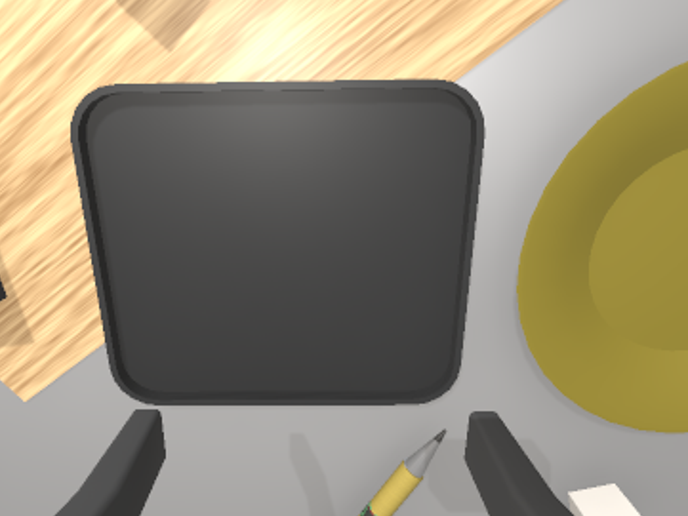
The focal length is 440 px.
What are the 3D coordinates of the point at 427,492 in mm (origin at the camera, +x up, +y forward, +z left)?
(-145, 283, -50)

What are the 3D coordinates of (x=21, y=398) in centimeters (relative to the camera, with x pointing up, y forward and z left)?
(-8.2, 24.0, 18.9)

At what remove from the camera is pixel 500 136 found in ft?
0.70

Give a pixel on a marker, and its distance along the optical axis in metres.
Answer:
(385,501), 0.266 metres

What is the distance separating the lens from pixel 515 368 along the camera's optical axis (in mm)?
257

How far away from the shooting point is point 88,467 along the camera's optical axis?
26.1 centimetres

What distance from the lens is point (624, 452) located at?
0.923 feet

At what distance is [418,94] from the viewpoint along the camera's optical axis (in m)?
0.20

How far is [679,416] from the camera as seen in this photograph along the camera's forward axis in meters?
0.25

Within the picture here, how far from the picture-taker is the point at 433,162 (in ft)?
0.69

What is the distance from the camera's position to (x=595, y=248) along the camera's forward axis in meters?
0.23

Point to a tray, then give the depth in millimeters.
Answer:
(281,237), 216 millimeters
